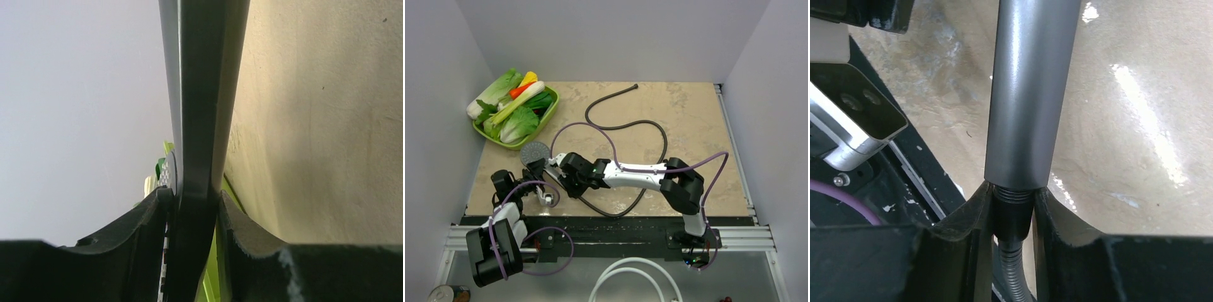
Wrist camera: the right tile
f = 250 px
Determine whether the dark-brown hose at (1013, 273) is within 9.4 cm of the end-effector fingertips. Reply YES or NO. YES
